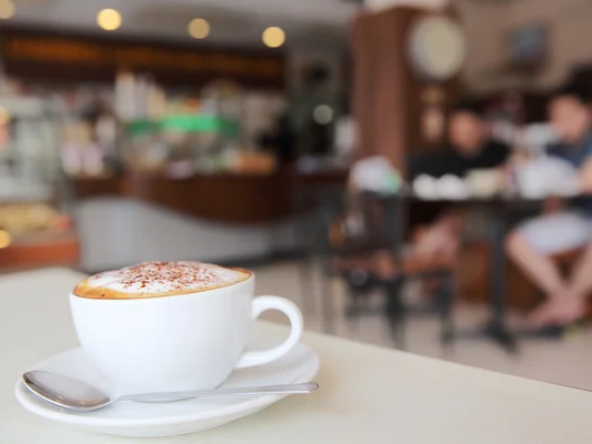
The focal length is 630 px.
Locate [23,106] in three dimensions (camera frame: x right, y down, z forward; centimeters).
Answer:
(-219, -94, 503)

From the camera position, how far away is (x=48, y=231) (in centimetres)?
376

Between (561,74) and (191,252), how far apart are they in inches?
186

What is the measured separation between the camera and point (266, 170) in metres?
6.41

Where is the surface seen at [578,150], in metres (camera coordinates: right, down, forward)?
(1.62, -0.41, 3.66)

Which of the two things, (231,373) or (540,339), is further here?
(540,339)

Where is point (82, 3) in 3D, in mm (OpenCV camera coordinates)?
(-2210, -2262, 6480)

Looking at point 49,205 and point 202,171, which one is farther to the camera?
point 202,171

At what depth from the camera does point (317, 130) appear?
9236 mm

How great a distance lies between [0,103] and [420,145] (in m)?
3.37

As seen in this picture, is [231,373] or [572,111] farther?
[572,111]

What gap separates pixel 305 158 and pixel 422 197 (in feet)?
16.9

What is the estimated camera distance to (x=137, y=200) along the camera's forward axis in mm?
5595

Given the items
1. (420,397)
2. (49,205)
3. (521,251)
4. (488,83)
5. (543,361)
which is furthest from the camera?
(488,83)

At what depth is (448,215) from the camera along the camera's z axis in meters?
4.64

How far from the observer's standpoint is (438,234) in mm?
4445

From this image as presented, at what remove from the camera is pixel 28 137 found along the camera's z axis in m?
5.04

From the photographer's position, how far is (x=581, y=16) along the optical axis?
703 cm

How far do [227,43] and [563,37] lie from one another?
13.7ft

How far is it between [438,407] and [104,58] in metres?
7.73

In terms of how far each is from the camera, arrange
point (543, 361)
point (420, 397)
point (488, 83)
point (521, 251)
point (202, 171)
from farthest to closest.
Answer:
point (488, 83) > point (202, 171) > point (521, 251) > point (543, 361) > point (420, 397)

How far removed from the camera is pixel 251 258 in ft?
21.6

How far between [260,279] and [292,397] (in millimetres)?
5113
